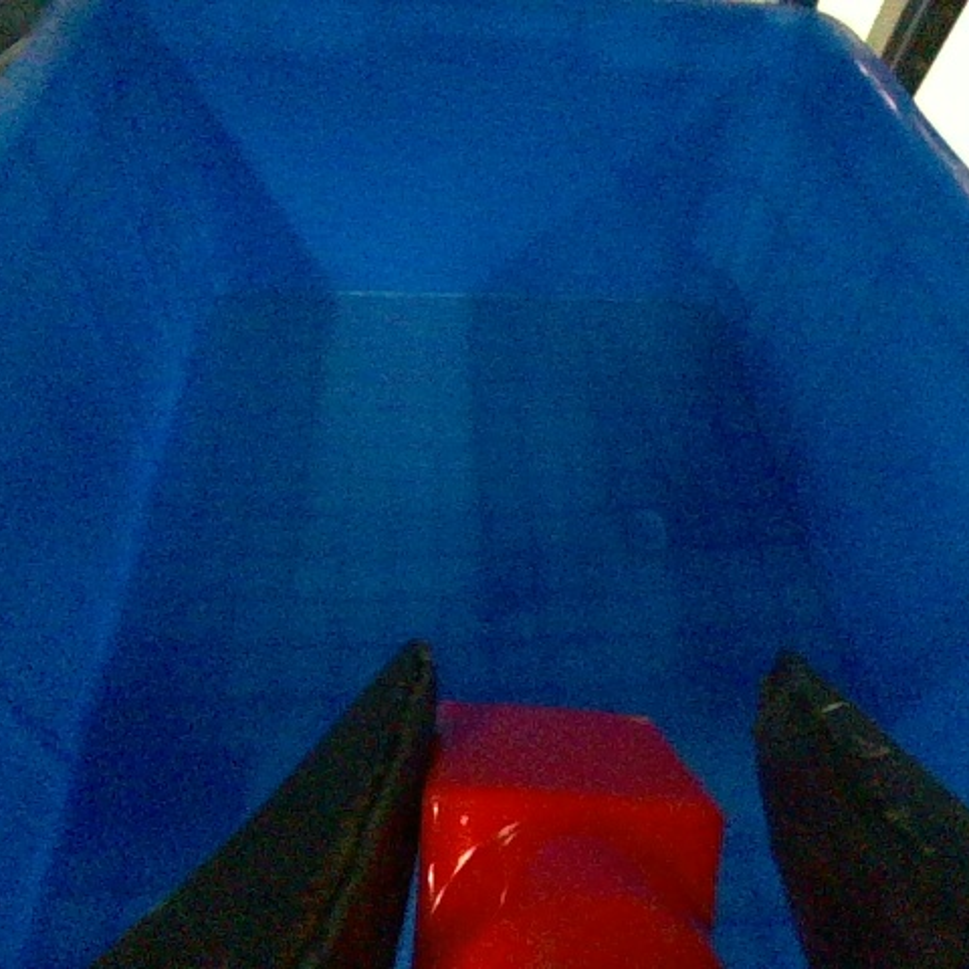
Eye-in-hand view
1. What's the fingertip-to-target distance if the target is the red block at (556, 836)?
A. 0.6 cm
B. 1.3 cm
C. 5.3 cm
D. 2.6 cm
D.
